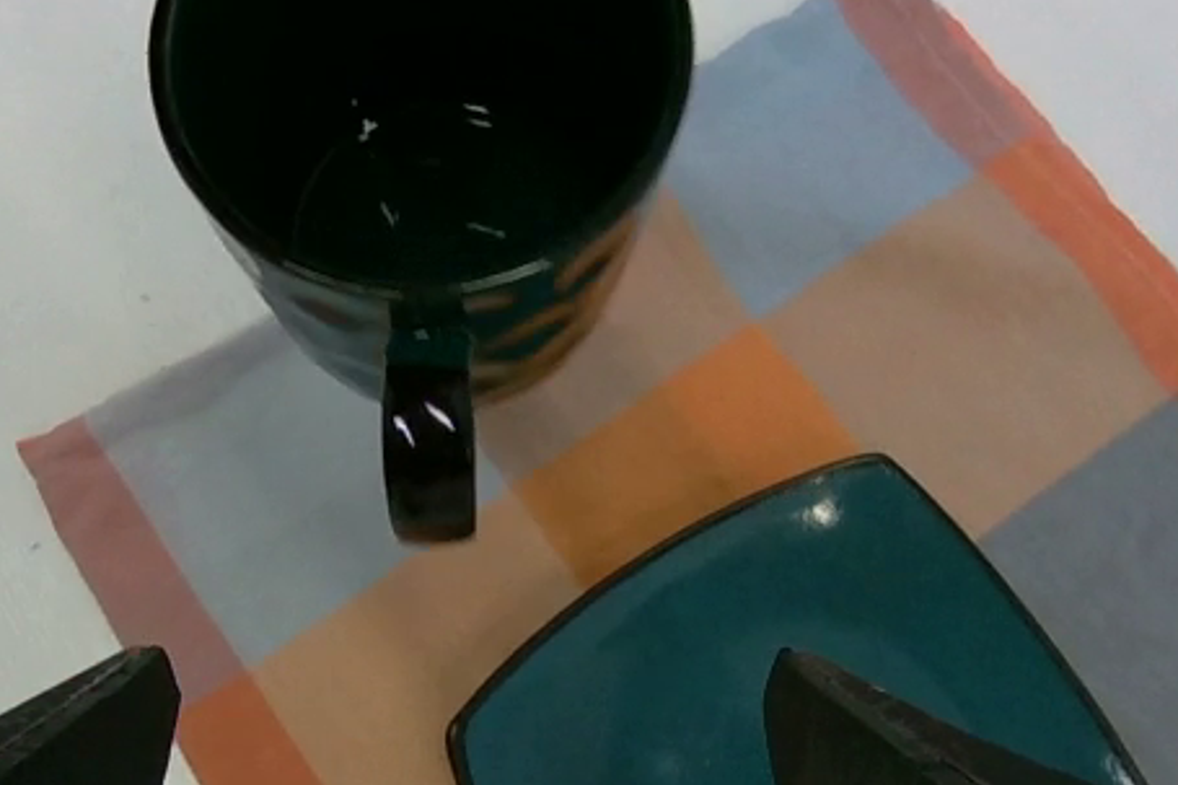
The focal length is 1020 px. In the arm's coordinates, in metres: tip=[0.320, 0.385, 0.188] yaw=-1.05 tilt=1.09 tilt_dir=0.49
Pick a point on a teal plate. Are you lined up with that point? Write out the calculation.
Teal plate: pixel (679, 778)
Going straight down, the gripper lands at: (444, 723)
Gap right in the image ≈ 0.072 m
Gap up in the image ≈ -0.016 m
Image right, in the arm's axes = (cos(yaw), sin(yaw)) = (cos(-1.05), sin(-1.05)) = (0.498, -0.867)
Image up, in the arm's axes = (-sin(yaw), cos(yaw)) = (0.867, 0.498)
Move = gap right × image right + gap up × image up = 0.072 × (0.498, -0.867) + (-0.016) × (0.867, 0.498) = (0.022, -0.070) m
New position = tip + move = (0.320, 0.385) + (0.022, -0.070) = (0.342, 0.315) m
Length of the move = √(0.022² + (-0.070)²) = 0.073 m
Lined up (within 0.02 m)? 0.073 ≥ 0.02, so no
